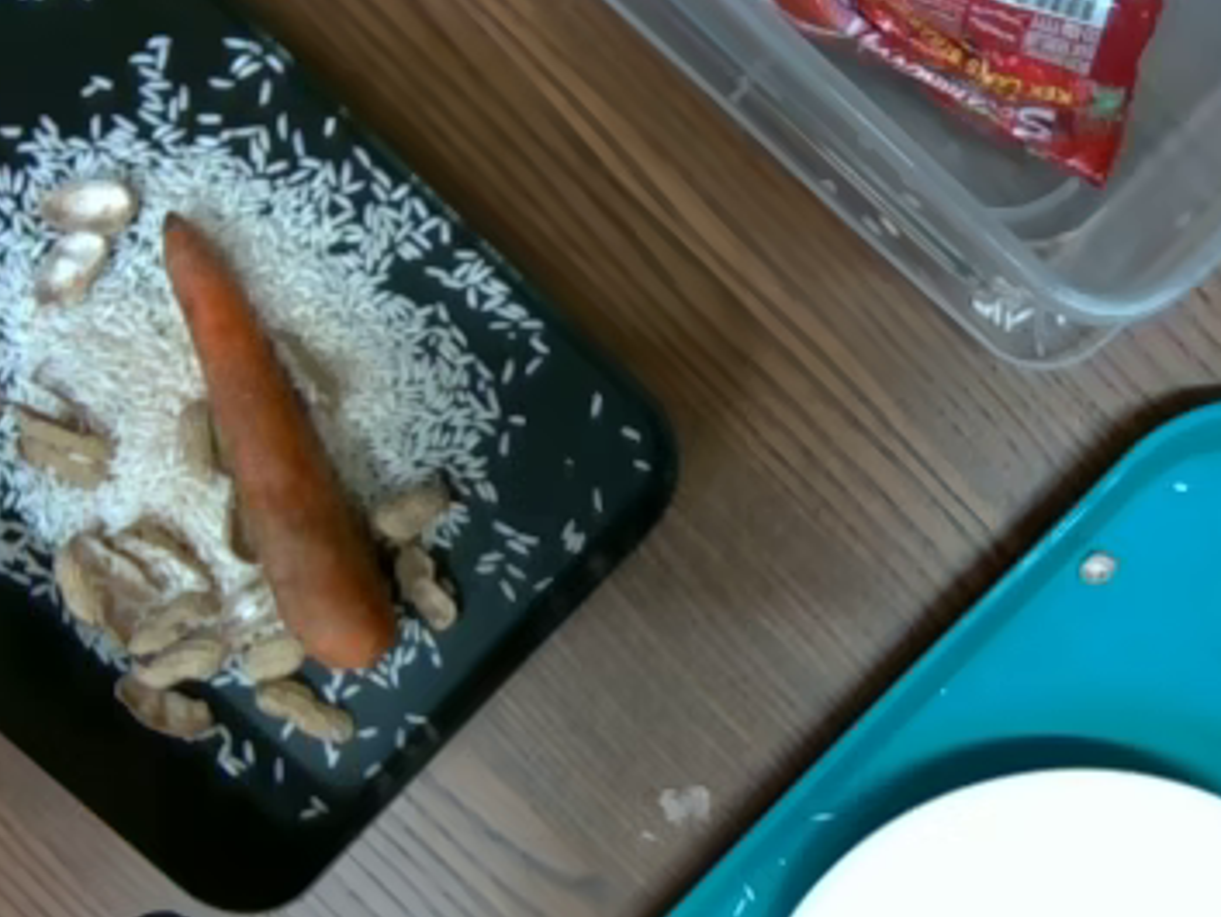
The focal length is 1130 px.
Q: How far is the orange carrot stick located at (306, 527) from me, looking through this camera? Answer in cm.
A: 30.0cm
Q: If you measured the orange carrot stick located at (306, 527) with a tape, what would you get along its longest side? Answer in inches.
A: 5.3in
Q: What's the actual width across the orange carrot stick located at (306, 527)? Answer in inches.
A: 1.0in
